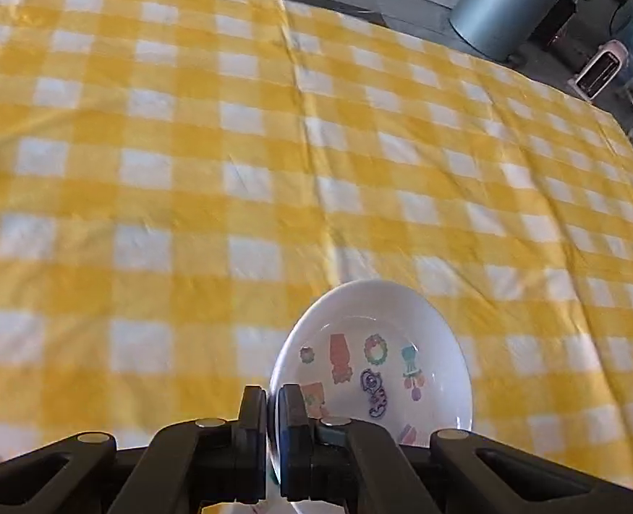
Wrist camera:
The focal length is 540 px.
How far from the surface at (530, 470) is the yellow checked tablecloth at (129, 164)?
[a] 17 centimetres
[b] 27 centimetres
[b] 27 centimetres
How far from the white bowl at (377, 358) is the surface at (311, 182)?
[a] 18 centimetres
[b] 29 centimetres
[a] 18 centimetres
How far from the surface at (430, 37) is the surface at (574, 32)?
[a] 99 centimetres
[b] 47 centimetres
[a] 99 centimetres
How far from the surface at (234, 460) is the surface at (493, 133)?
[a] 44 centimetres
[b] 31 centimetres
[a] 44 centimetres
Would you say the surface at (530, 470) is behind the white bowl at (377, 358), depth-wise, from the camera's view?
[a] Yes
[b] No
[b] No
Which is farther away in this picture, the yellow checked tablecloth at (129, 164) or the surface at (430, 37)?
[a] the surface at (430, 37)
[b] the yellow checked tablecloth at (129, 164)
[a] the surface at (430, 37)
I need to know: is the surface at (574, 32) over 80 centimetres from the camera?
[a] No
[b] Yes
[b] Yes
Would you say the surface at (311, 182) sits under 20 centimetres away from the camera?
[a] Yes
[b] No
[b] No
